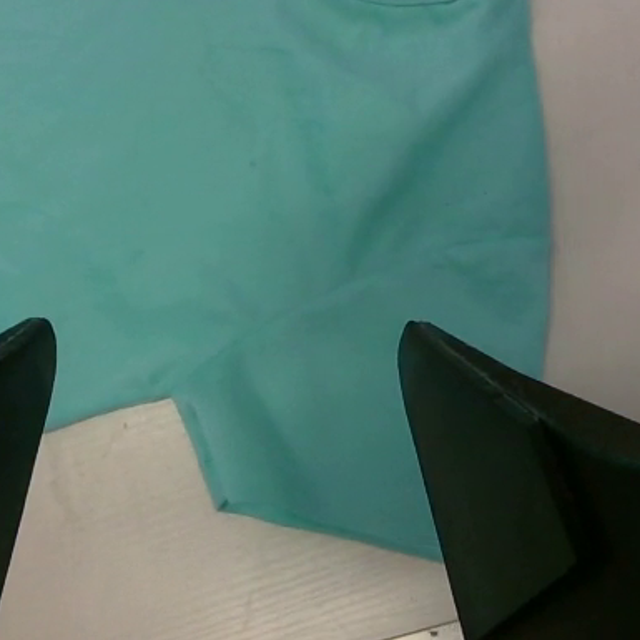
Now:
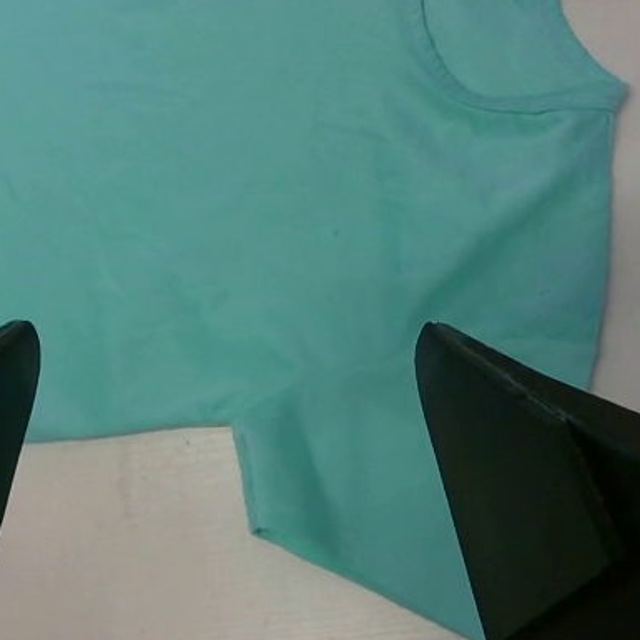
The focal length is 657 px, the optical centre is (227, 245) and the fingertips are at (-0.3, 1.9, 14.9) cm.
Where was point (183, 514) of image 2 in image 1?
[135, 505]
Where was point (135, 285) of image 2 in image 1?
[32, 260]
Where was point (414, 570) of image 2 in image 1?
[394, 512]
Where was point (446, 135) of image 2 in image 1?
[354, 39]
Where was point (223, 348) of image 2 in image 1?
[149, 313]
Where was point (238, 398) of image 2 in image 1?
[176, 365]
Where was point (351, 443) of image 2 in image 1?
[309, 390]
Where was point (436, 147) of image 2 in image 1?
[346, 53]
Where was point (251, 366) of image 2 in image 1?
[184, 328]
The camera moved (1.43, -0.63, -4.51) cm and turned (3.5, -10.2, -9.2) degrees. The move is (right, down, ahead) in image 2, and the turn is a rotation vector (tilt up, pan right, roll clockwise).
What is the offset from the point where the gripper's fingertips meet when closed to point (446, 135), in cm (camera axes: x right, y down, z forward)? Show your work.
Same point in image 1: (354, 39)
Lens distortion: small
Without the rotation = (354, 39) rotated by (-3.5, 10.2, 9.2) degrees = (507, 105)
Shift in x = 507 - 446 = 61 px
Pixels from centre = 507 - 227 = 280 px
Depth = (focal length * move right - pixels from centre * move ahead) / shift = (657 * 1.43 - 280 * (-4.51)) / 61 = (939.51 - (-1262.8)) / 61 = 2202.31 / 61 = 36.1 cm
Right of the camera = (x - centre x) * depth / focal length = (446 - 227) * 36.1 / 657 = 12.0 cm
Down from the camera = (y - centre y) * depth / focal length = (135 - 245) * 36.1 / 657 = -6.0 cm
Offset = (right, down, depth) - fingertips = (12.0, -6.0, 36.1) - (-0.3, 1.9, 14.9) = (12.3, -7.9, 21.2) cm
Between the fingers? no
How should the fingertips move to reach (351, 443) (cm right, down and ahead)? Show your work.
Same point in image 1: (309, 390)
Lens distortion: small
Without the rotation = (309, 390) rotated by (-3.5, 10.2, 9.2) degrees = (404, 460)
Shift in x = 404 - 351 = 53 px
Pixels from centre = 404 - 227 = 177 px
Depth = (focal length * move right - pixels from centre * move ahead) / shift = (657 * 1.43 - 177 * (-4.51)) / 53 = (939.51 - (-798.27)) / 53 = 1737.78 / 53 = 32.8 cm
Right of the camera = (x - centre x) * depth / focal length = (351 - 227) * 32.8 / 657 = 6.2 cm
Down from the camera = (y - centre y) * depth / focal length = (443 - 245) * 32.8 / 657 = 9.9 cm
Offset = (right, down, depth) - fingertips = (6.2, 9.9, 32.8) - (-0.3, 1.9, 14.9) = (6.5, 8.0, 17.9) cm
Between the fingers? no
